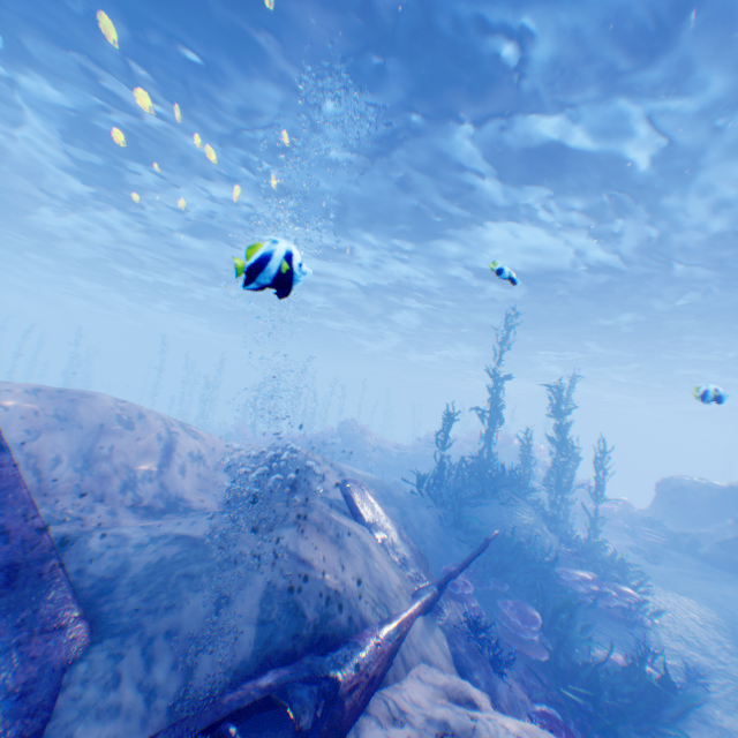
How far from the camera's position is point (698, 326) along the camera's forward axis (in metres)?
22.3

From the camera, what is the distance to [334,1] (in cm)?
821

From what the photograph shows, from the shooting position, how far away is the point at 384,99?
34.3ft

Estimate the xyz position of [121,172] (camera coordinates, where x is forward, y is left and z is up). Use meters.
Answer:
(16.48, 11.05, 8.78)

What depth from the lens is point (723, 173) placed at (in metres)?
11.0

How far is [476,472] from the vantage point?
42.1ft

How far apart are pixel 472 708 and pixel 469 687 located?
0.26 metres

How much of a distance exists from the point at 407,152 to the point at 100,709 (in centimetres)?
1421

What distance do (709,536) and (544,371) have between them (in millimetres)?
30189

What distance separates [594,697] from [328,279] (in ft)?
76.0

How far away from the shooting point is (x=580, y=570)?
406 inches

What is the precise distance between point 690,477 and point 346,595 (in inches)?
740

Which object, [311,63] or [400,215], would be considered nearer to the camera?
[311,63]

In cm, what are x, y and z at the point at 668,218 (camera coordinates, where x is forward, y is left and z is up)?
(1331, -1080, 543)

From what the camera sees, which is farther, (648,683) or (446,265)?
(446,265)

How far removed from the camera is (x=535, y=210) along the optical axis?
14.1 metres

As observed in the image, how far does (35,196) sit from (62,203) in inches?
53.5

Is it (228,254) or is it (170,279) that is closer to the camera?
(228,254)

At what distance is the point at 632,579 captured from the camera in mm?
12500

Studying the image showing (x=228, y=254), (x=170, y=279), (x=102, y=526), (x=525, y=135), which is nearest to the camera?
(x=102, y=526)

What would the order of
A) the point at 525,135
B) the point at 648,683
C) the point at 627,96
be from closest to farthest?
the point at 648,683 → the point at 627,96 → the point at 525,135

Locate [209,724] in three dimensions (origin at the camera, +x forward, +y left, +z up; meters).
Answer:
(3.04, 1.32, -2.93)

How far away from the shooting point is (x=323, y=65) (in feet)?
32.0
